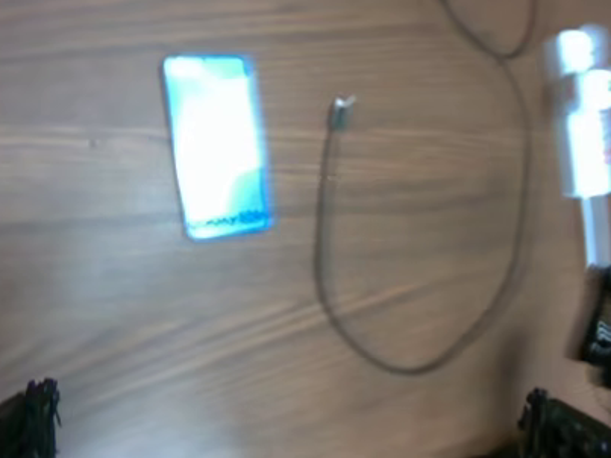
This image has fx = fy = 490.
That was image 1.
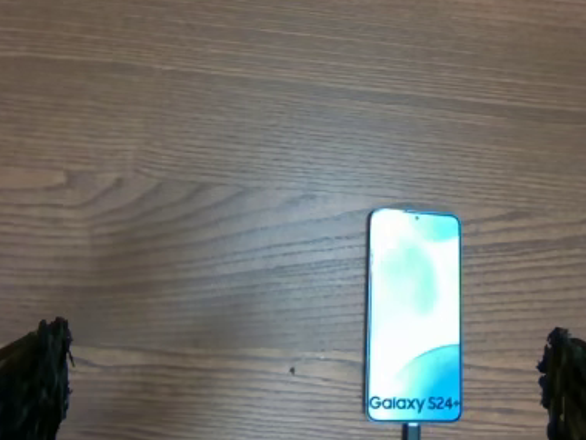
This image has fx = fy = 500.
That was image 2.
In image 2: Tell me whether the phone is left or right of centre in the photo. right
